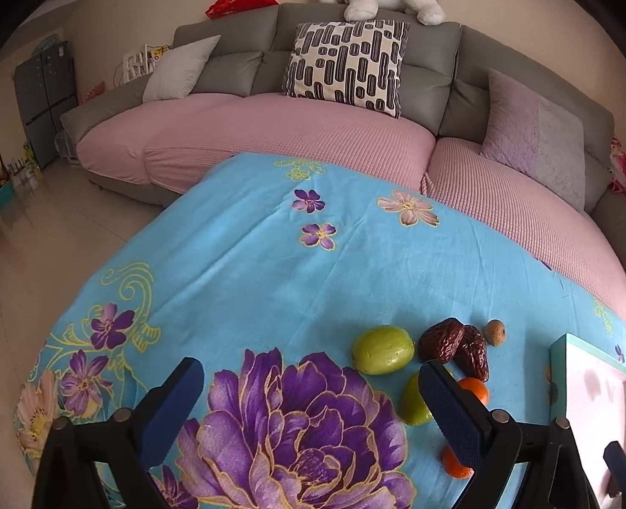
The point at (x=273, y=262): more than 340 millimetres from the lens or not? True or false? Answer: False
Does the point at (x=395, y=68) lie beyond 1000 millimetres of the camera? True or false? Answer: False
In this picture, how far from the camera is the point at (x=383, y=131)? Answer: 569 millimetres
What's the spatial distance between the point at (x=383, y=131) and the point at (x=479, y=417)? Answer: 633 millimetres
